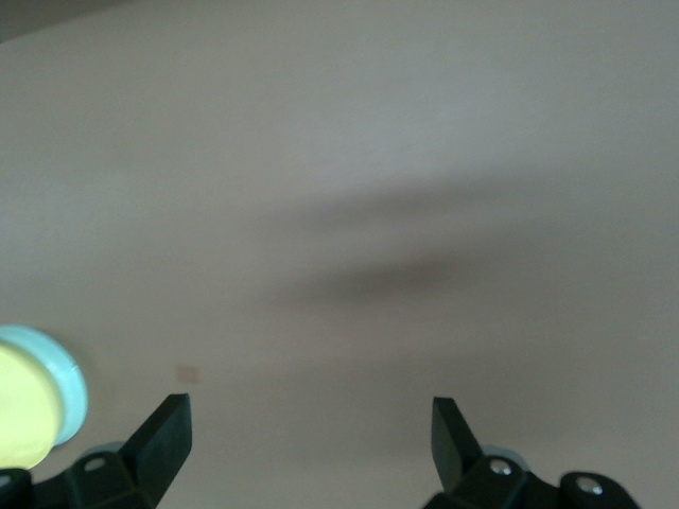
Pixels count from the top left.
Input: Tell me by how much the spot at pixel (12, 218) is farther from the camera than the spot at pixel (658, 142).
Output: 107 mm
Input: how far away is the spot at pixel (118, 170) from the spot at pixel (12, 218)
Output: 161 mm
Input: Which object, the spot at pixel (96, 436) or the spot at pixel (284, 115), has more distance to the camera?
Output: the spot at pixel (96, 436)
